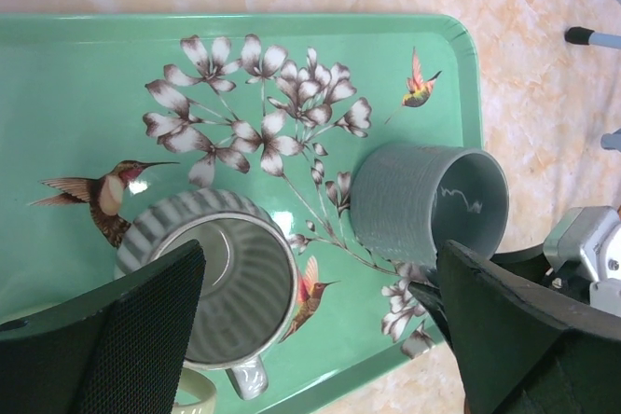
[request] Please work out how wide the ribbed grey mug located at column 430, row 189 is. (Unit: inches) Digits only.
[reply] 4.9
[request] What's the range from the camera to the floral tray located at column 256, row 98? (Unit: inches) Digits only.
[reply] 11.4
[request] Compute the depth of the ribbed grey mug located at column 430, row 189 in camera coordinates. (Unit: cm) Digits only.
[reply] 27.1
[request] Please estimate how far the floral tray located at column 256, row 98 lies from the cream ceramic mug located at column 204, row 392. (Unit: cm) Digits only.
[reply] 19.2
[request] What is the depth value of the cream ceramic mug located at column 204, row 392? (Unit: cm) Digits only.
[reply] 21.7
